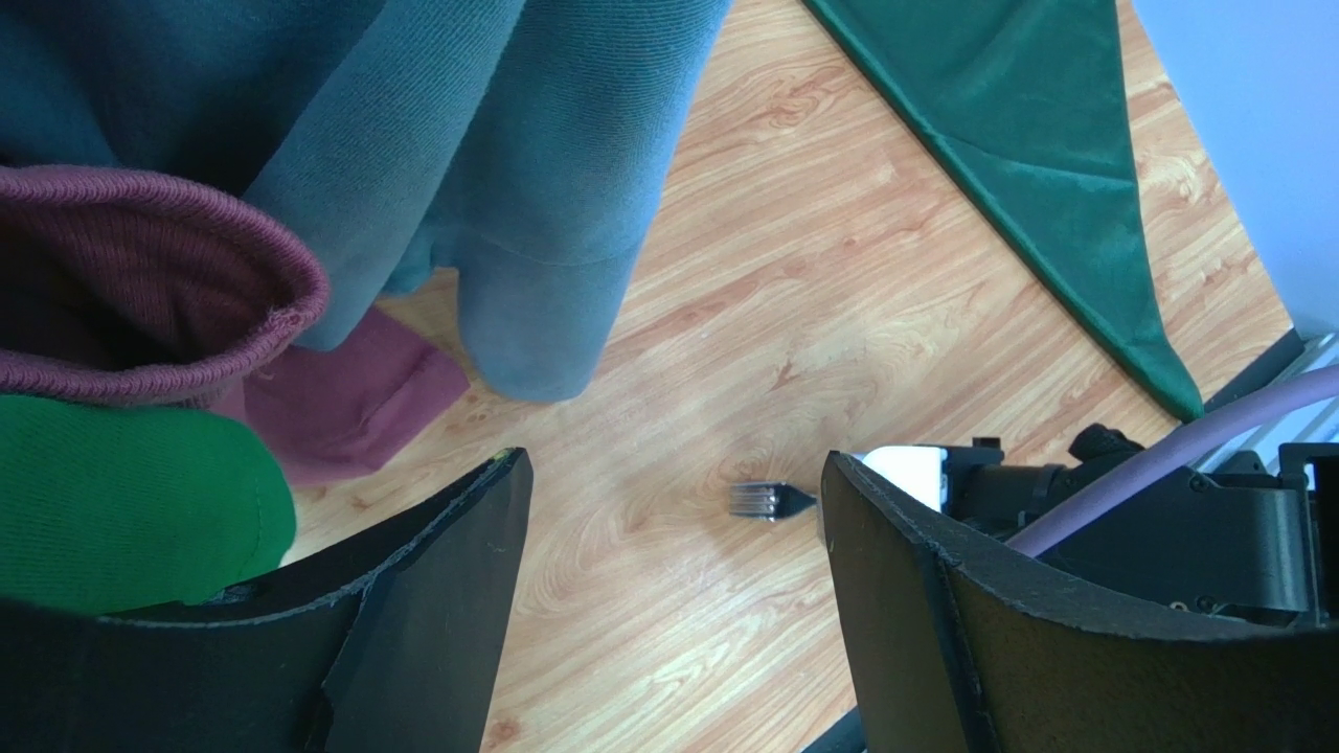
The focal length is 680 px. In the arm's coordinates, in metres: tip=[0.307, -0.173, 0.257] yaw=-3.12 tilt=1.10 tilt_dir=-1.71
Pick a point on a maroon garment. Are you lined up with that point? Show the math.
Maroon garment: pixel (337, 406)
Where the gripper would land, going straight down: (539, 500)
Error right in the image ≈ -0.107 m
Error up in the image ≈ 0.044 m
Image right, in the arm's axes = (cos(yaw), sin(yaw)) = (cos(-3.12), sin(-3.12)) = (-1.000, -0.022)
Image up, in the arm's axes = (-sin(yaw), cos(yaw)) = (0.022, -1.000)
Move = error right * image right + error up * image up = -0.107 * (-1.000, -0.022) + 0.044 * (0.022, -1.000) = (0.108, -0.042) m
Target = tip + move = (0.307, -0.173) + (0.108, -0.042) = (0.415, -0.215) m
Distance to move = sqrt(0.108^2 + (-0.042)^2) = 0.116 m
Lined up (within 0.02 m)? 0.116 >= 0.02, so no
